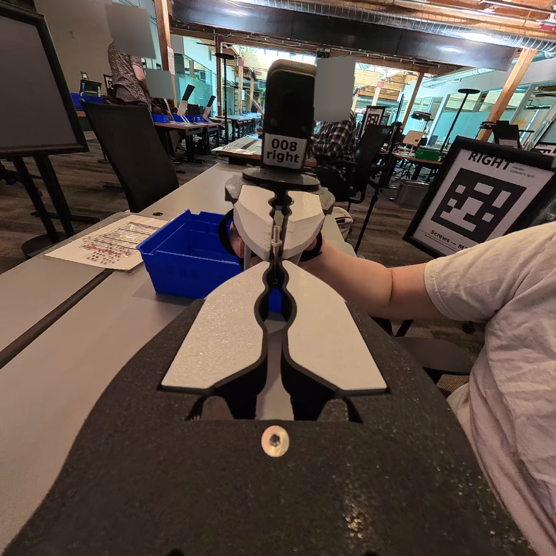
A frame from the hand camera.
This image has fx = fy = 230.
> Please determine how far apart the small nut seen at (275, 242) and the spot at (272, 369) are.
0.27 m.
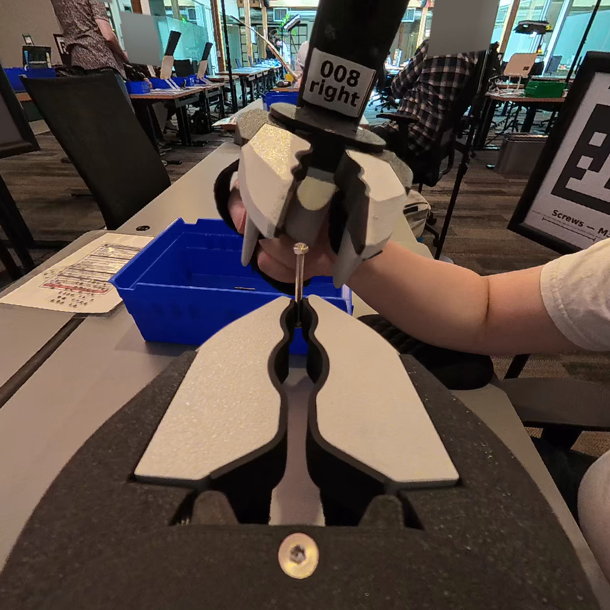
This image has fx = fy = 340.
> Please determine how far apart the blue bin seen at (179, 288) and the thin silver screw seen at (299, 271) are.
0.29 m.
